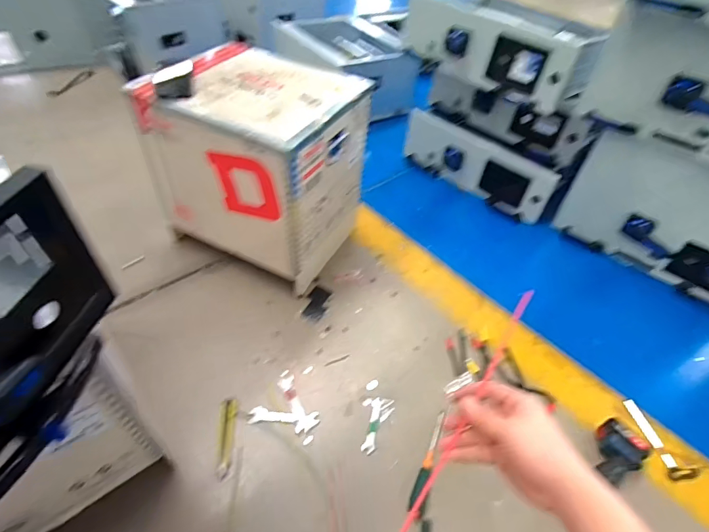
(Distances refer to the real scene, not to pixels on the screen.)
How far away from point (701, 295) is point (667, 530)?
2.321 ft

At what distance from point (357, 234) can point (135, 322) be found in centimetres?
65.8

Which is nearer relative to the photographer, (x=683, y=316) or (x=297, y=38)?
(x=683, y=316)

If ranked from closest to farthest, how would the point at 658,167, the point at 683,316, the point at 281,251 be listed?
1. the point at 281,251
2. the point at 658,167
3. the point at 683,316

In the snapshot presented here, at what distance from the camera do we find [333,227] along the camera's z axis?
117.8 cm

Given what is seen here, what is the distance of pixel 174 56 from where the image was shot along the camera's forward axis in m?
1.90

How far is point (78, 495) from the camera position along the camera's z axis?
2.119 ft

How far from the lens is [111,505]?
771 millimetres

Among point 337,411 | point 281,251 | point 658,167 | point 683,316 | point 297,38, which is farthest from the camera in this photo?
point 297,38

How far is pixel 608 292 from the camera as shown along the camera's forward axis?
136.4cm

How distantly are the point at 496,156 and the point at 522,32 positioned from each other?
354mm

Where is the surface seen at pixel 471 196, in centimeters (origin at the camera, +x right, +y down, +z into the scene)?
(43.0, -25.7, 149.4)

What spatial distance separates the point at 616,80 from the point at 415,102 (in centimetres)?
93.3

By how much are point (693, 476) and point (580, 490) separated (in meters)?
0.74

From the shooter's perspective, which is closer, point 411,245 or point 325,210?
point 325,210

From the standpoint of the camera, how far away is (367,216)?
131.5 cm

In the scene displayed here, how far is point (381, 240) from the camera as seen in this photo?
1.28m

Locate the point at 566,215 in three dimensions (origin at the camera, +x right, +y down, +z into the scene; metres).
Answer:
(0.708, -0.170, 1.357)

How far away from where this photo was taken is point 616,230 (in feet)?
4.18

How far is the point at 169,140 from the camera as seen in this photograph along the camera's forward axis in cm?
90.0

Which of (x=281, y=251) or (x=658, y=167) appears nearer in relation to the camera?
(x=281, y=251)

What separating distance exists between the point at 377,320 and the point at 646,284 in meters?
0.89

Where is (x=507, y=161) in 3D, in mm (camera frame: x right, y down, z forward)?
(505, -343, 1343)
